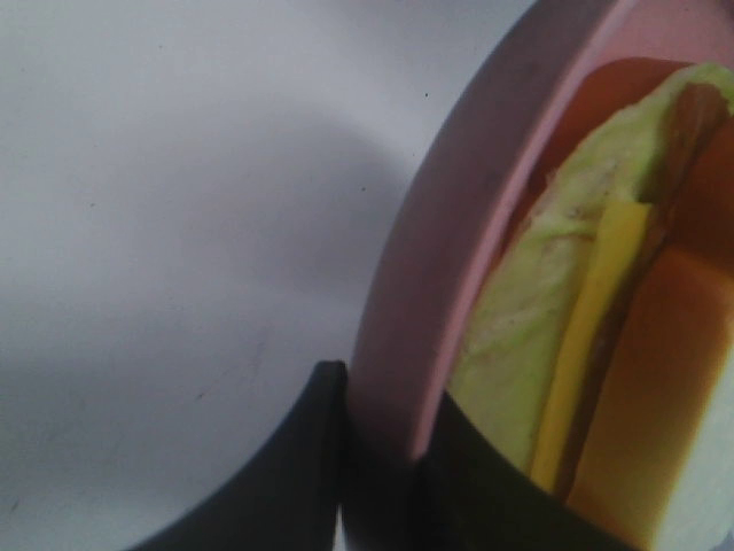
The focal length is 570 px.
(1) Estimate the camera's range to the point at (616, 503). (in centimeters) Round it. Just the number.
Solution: 12
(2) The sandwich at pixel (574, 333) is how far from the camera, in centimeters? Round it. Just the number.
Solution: 12
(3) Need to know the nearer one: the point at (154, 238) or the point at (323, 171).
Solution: point at (154, 238)
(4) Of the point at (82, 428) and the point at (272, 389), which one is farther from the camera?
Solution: point at (272, 389)
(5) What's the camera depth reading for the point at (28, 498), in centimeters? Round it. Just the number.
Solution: 23
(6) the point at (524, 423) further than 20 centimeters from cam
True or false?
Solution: False
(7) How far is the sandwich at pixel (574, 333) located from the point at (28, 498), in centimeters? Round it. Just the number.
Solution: 22
